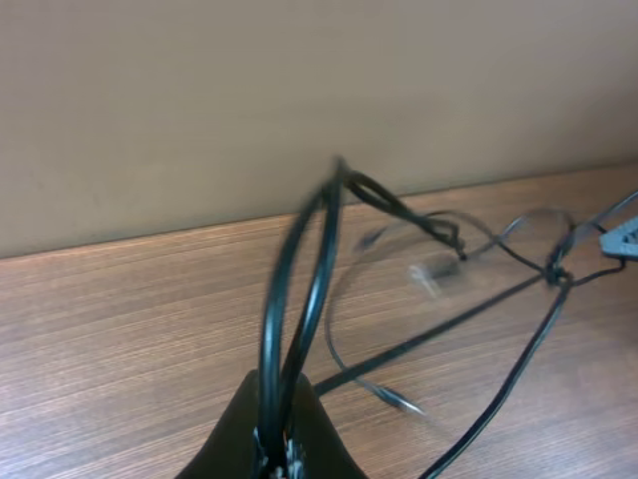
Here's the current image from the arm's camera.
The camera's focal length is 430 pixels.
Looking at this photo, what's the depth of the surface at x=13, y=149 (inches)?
It's about 15.0 in away.

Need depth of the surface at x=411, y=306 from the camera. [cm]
The surface at x=411, y=306 sits about 53.4 cm away.

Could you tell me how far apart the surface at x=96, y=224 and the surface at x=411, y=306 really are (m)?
Best guess: 0.392 m.

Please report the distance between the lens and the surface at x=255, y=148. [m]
Estimated at 0.489 m.

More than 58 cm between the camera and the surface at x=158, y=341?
no

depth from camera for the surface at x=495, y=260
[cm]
Close to 60.4 cm.

